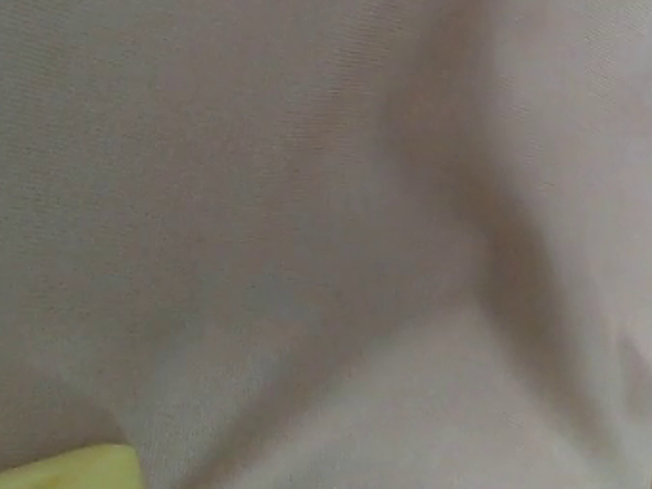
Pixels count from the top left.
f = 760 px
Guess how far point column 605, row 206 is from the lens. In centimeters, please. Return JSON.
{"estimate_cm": 12.0}

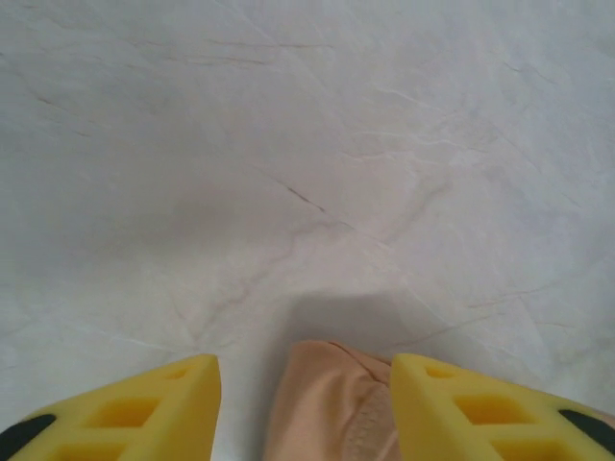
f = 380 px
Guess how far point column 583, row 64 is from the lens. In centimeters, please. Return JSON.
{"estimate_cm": 18.8}

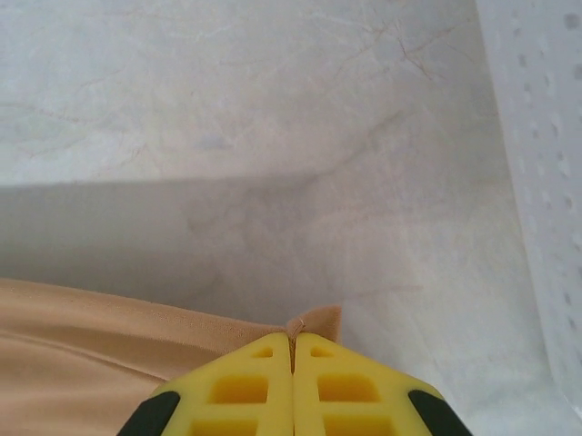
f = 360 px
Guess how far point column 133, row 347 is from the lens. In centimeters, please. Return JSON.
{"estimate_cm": 12.5}

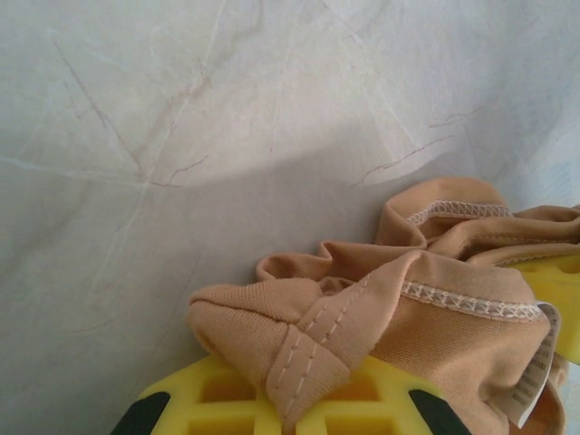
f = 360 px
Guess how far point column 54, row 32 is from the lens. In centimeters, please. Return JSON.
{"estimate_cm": 6.2}

